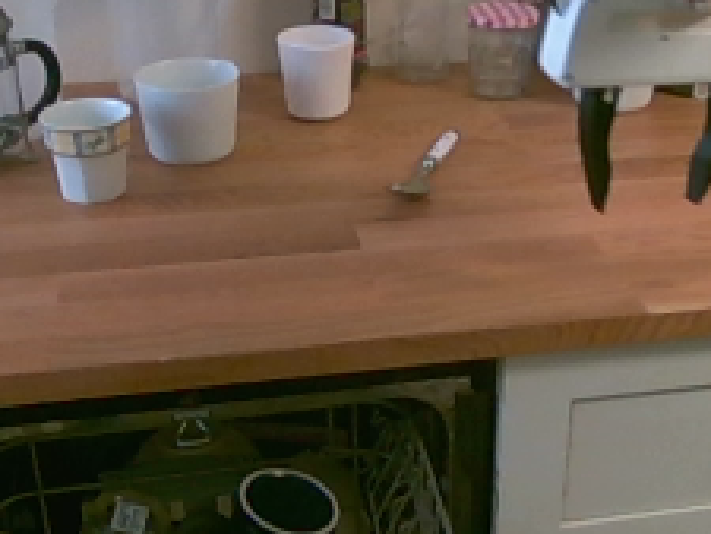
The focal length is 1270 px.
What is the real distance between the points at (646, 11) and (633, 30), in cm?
1.5
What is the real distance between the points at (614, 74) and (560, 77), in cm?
4.0
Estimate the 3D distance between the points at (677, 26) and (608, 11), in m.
0.058
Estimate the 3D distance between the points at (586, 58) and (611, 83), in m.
0.031
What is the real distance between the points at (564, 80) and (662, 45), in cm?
7.6
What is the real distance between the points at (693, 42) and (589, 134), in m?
0.097
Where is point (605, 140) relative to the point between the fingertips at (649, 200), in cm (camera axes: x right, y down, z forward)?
-4.2, -4.2, -4.9
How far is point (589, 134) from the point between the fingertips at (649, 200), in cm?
7.9
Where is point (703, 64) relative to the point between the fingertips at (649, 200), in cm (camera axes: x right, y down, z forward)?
2.7, -9.6, -5.4
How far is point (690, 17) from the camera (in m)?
0.883
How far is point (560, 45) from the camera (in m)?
0.859
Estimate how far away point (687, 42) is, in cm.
88.8
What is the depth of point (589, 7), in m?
0.849
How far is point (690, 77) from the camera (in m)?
0.901
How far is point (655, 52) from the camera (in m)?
0.882
